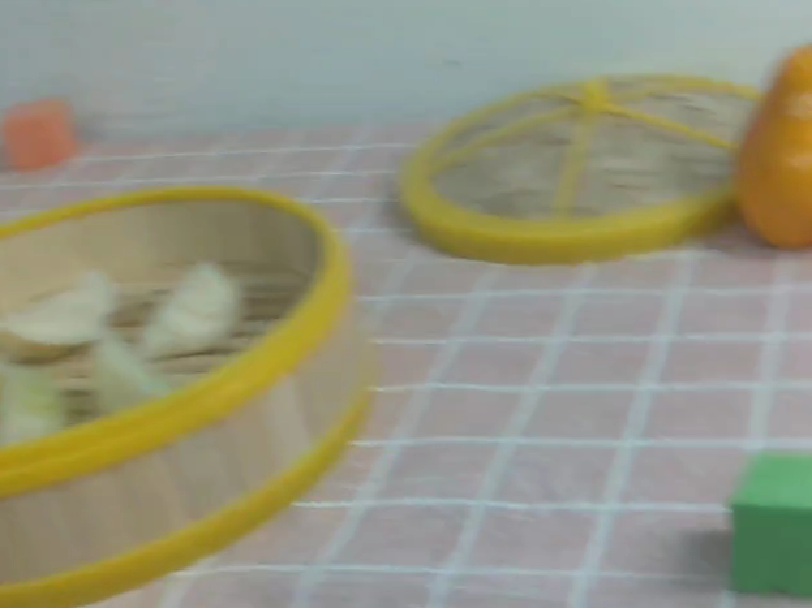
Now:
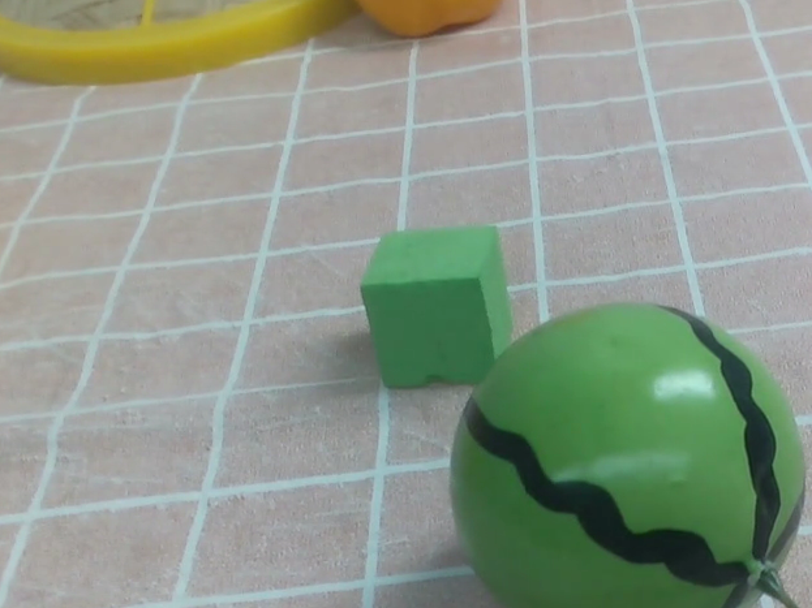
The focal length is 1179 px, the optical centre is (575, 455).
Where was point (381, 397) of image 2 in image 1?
[722, 598]
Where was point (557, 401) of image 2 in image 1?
out of view
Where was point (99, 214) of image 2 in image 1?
[491, 387]
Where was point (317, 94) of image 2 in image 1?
[692, 294]
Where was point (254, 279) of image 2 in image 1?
[620, 466]
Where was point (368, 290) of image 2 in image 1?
[735, 507]
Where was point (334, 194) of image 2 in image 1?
[696, 393]
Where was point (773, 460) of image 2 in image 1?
out of view
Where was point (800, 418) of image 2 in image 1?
out of view
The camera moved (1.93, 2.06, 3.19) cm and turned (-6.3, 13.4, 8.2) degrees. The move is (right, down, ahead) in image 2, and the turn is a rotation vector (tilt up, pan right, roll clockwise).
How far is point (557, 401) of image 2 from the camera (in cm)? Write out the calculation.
Same point in image 1: out of view, so can't triangulate
Estimated depth ≈ 23.0 cm
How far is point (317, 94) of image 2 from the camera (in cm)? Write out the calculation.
Same point in image 1: (692, 294)
Lens distortion: small
Corrected for the turn = (692, 294) rotated by (6.3, -13.4, -8.2) degrees = (381, 162)
Disparity in y = 162 - 94 = 68 px
Pixels from centre = 162 - 455 = -293 px
Depth = (focal length × move down - pixels from centre × move ahead) / disparity = (1179 × 2.06 - (-293) × 3.19) / 68 = (2428.74 - (-934.67)) / 68 = 3363.41 / 68 = 49.5 cm
